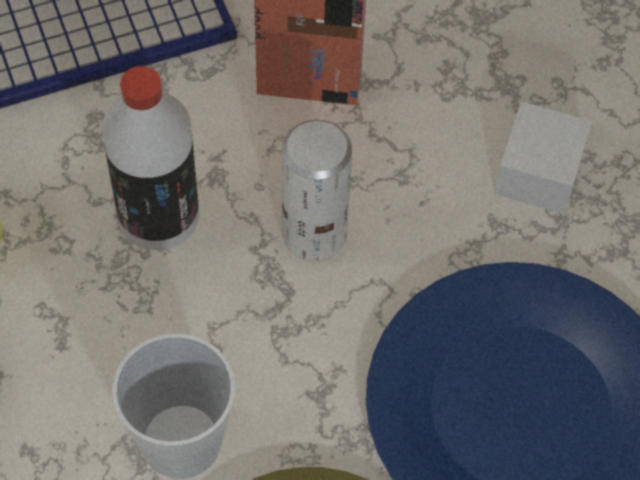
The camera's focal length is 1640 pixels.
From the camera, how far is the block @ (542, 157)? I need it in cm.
134

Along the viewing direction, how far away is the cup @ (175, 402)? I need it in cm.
126

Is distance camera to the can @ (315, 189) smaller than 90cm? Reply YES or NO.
NO.

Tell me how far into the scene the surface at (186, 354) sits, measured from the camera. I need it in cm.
121

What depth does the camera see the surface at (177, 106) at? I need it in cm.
123

